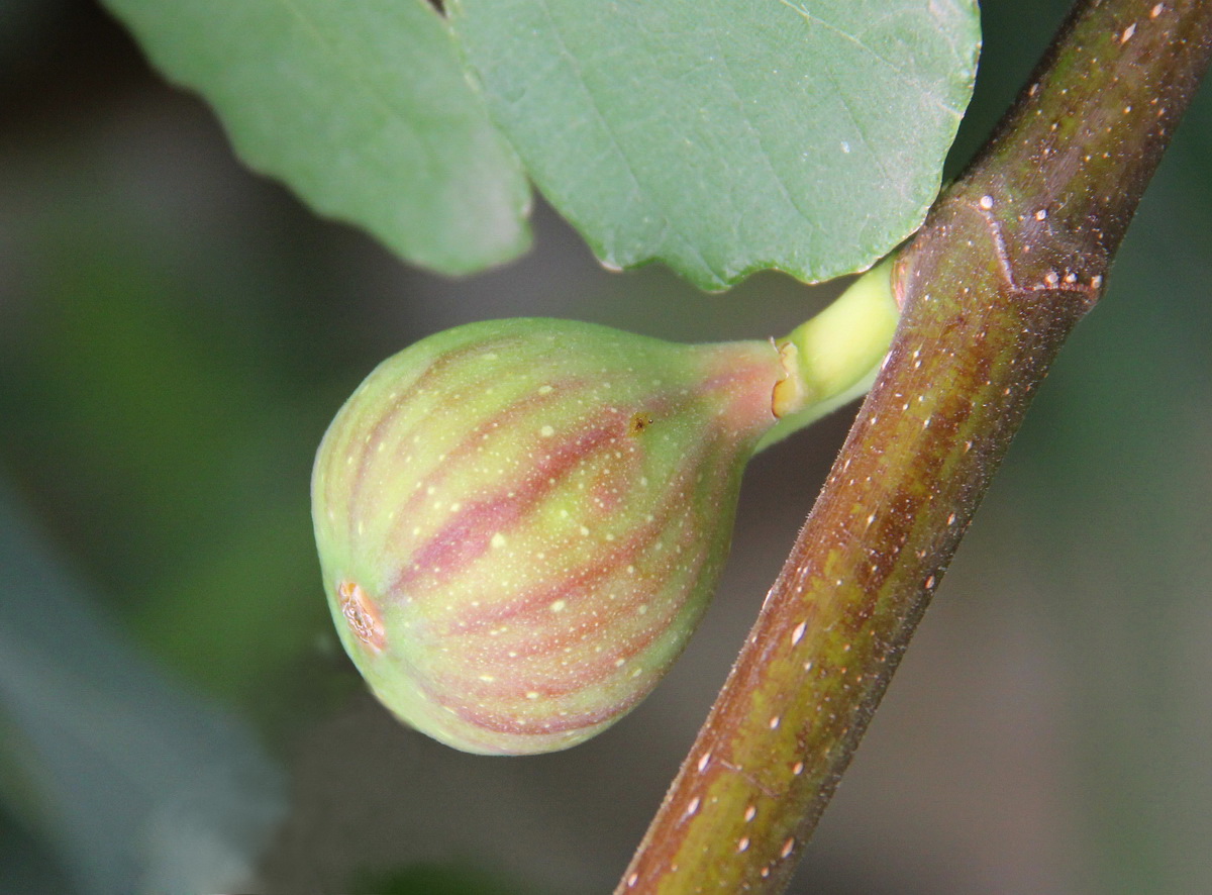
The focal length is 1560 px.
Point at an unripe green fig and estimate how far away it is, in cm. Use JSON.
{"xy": [553, 507], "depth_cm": 9.9}
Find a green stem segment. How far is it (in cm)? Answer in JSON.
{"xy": [835, 355], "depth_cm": 10.7}
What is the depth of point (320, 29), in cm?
12.7
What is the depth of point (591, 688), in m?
0.103
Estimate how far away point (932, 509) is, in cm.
9.3
